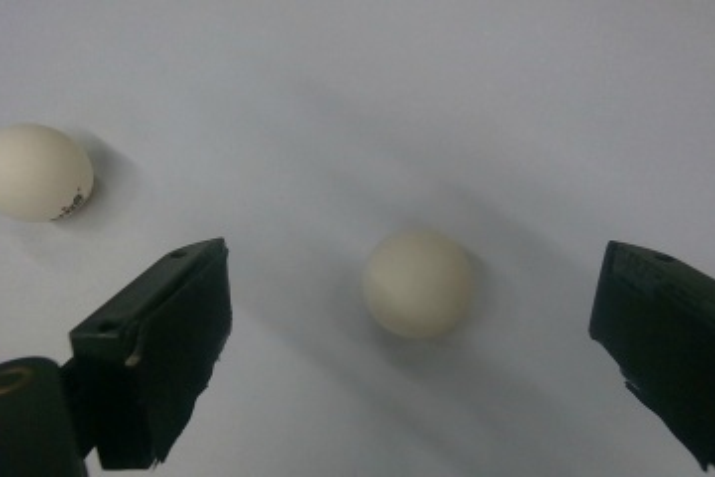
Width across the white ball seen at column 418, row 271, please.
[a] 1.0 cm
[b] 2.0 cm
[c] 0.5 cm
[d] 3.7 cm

[d] 3.7 cm

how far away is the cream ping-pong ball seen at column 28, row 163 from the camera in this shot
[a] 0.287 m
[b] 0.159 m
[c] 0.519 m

[b] 0.159 m

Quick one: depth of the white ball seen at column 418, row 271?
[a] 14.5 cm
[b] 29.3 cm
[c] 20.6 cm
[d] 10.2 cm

[a] 14.5 cm

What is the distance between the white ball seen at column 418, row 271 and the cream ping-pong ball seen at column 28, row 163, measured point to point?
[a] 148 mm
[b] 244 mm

[a] 148 mm

